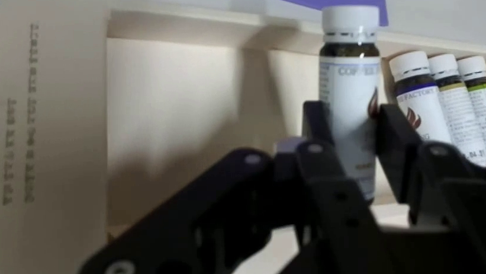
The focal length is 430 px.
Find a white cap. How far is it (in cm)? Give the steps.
Pixel: (408, 64)
Endpoints: (390, 69), (428, 60)
Size in the image = sqrt((428 - 390)^2 + (69 - 60)^2) = 39 px
Real size ≈ 2.2 cm
Depth = focal length * real size / size in the image = 430 * 2.2 / 39 = 24.3 cm
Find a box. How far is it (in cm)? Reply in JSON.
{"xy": [142, 85], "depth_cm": 19.3}
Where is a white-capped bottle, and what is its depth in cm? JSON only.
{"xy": [455, 101], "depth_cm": 26.6}
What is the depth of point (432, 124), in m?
0.238
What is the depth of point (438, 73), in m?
0.273
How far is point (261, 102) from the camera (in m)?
0.218
